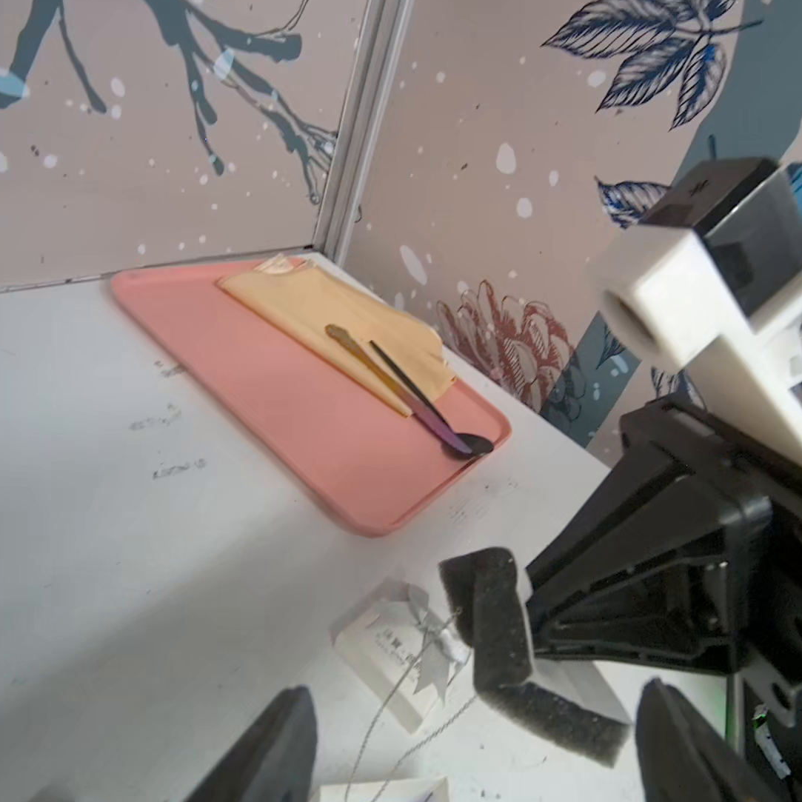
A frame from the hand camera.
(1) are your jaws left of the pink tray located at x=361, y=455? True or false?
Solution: false
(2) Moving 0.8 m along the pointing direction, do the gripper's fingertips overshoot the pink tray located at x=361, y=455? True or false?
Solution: true
